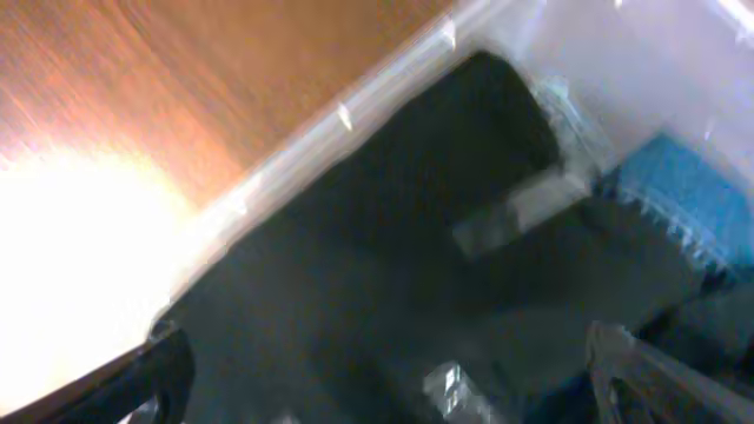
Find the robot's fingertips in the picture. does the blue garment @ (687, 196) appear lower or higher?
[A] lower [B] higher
B

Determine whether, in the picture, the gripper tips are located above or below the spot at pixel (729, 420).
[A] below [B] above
B

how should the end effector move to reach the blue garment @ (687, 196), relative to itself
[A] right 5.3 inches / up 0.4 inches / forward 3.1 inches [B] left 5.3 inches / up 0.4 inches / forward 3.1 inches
A

